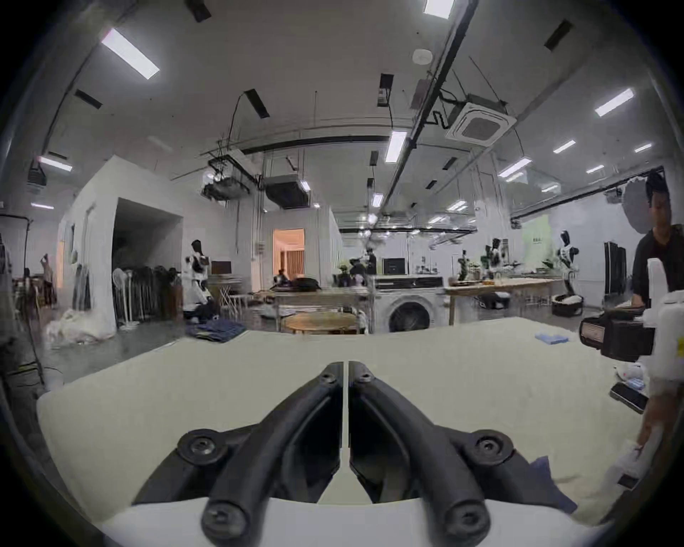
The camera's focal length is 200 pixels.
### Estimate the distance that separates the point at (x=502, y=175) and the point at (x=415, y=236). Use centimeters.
461.9 cm.

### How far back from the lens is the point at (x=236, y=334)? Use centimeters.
91.4 cm.

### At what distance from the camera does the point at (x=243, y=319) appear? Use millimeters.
3785 mm.

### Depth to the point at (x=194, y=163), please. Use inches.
191.2 in.

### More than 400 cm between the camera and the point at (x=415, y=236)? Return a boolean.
True

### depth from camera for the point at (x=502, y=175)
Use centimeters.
392.4 cm.

